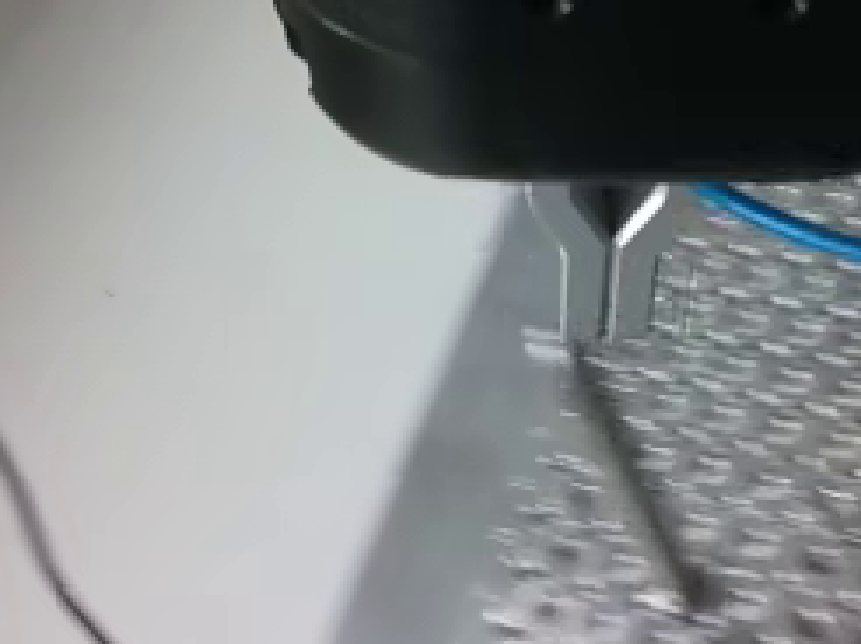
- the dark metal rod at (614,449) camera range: 37.7 cm
